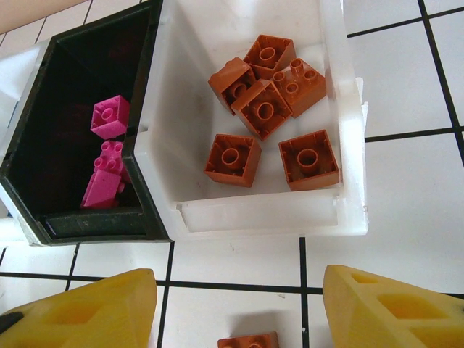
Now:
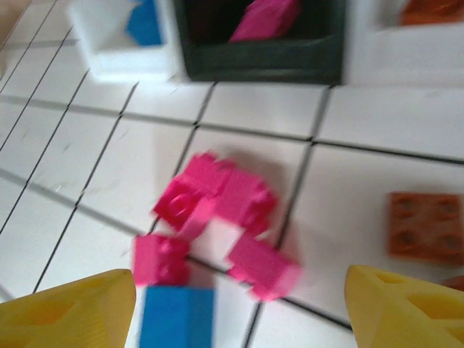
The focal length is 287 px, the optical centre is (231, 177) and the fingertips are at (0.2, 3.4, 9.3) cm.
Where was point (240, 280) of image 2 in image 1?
out of view
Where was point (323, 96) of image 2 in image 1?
[170, 249]
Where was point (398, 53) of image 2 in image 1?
[196, 221]
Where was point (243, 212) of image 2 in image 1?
out of view
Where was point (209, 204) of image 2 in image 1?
out of view
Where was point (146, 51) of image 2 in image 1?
[1, 222]
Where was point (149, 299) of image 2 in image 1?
out of view
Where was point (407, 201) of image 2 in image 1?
[232, 343]
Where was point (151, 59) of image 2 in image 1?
[9, 229]
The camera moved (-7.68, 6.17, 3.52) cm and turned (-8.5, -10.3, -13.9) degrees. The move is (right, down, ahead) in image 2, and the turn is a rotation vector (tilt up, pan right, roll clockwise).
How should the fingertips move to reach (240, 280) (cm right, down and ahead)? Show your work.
Same point in image 1: out of view, so can't triangulate
Depth by eye ≈ 15.5 cm
Right of the camera = (x - centre x) × depth / focal length = (240 - 231) × 15.5 / 287 = 0.5 cm
Down from the camera = (y - centre y) × depth / focal length = (280 - 177) × 15.5 / 287 = 5.6 cm
From the fingertips = (right, down, depth) - fingertips = (0.5, 5.6, 15.5) - (0.2, 3.4, 9.3) = (0.3, 2.2, 6.2) cm
If I closed now, would that point be between the fingertips? no
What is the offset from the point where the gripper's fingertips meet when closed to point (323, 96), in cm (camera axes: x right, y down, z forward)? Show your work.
Same point in image 1: (170, 249)
Lens distortion: small
Corrected for the turn = (170, 249) rotated by (8.5, 10.3, 13.9) degrees = (213, 194)
Shift in x = 213 - 323 = -110 px
Pixels from centre = 213 - 231 = -18 px
Depth = (focal length × move right - pixels from centre × move ahead) / shift = (287 × (-7.68) - (-18) × 3.52) / (-110) = (-2204.16 - (-63.36)) / (-110) = -2140.8 / (-110) = 19.5 cm
Right of the camera = (x - centre x) × depth / focal length = (323 - 231) × 19.5 / 287 = 6.3 cm
Down from the camera = (y - centre y) × depth / focal length = (96 - 177) × 19.5 / 287 = -5.5 cm
From the fingertips = (right, down, depth) - fingertips = (6.3, -5.5, 19.5) - (0.2, 3.4, 9.3) = (6.1, -8.9, 10.2) cm
If I closed now, would that point be between the fingertips? no
